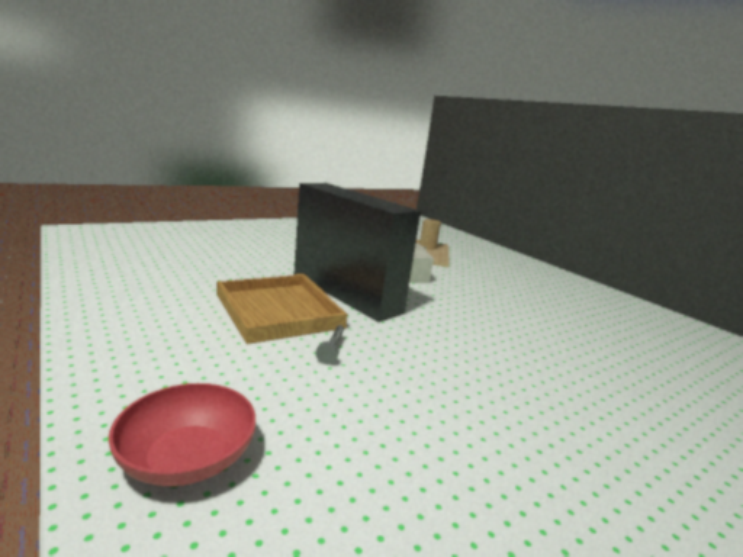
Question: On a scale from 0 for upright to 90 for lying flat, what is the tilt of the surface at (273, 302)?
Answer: approximately 90 degrees

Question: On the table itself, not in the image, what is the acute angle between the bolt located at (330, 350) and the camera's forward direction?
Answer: approximately 8 degrees

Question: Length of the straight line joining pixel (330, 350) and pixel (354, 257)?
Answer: approximately 19.4cm

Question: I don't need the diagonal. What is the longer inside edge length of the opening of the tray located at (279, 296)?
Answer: approximately 15.3cm

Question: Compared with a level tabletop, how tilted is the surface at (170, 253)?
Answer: approximately 0 degrees

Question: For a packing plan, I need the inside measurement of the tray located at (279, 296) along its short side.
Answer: approximately 13.4cm

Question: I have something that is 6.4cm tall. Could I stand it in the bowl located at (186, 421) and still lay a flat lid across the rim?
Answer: no

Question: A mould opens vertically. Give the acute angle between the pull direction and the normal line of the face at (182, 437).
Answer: approximately 0 degrees

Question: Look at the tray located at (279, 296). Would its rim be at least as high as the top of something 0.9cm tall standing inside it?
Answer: yes

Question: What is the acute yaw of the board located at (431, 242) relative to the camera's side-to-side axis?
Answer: approximately 81 degrees

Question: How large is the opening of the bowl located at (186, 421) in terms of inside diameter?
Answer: approximately 10.8cm

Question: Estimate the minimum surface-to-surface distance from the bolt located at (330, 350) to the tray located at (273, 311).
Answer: approximately 1.8cm

